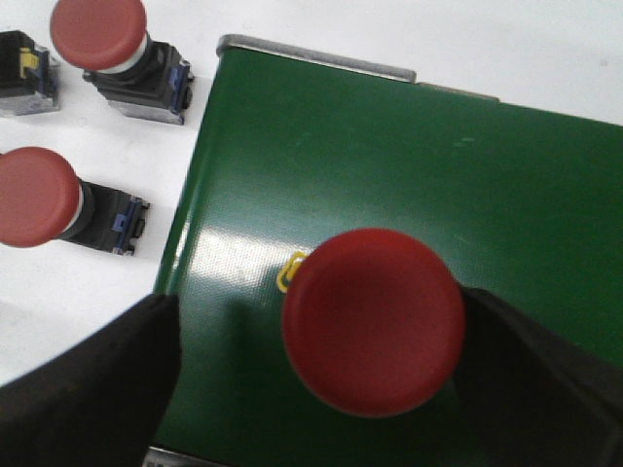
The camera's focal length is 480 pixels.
Need depth of the spot at pixel 311,40 from the camera. Round it.
Answer:
The picture puts the spot at pixel 311,40 at a depth of 10 inches.
Give me the depth of the spot at pixel 417,126. Round it.
Answer:
The spot at pixel 417,126 has a depth from the camera of 7 inches.
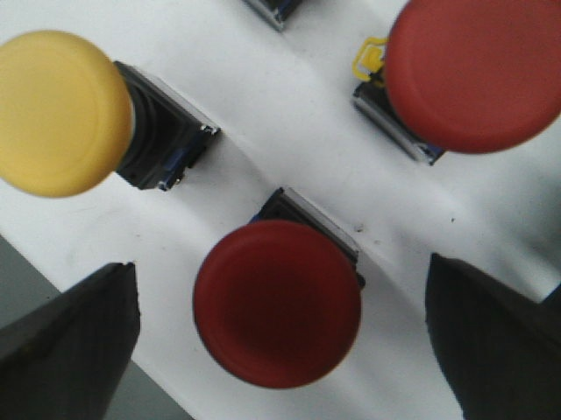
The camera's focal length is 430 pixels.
Need depth of the spot at pixel 44,262 from the camera. Round it.
Answer:
The picture puts the spot at pixel 44,262 at a depth of 7 inches.
Give me the depth of the spot at pixel 325,80. Round it.
Answer:
The spot at pixel 325,80 has a depth from the camera of 6 inches.
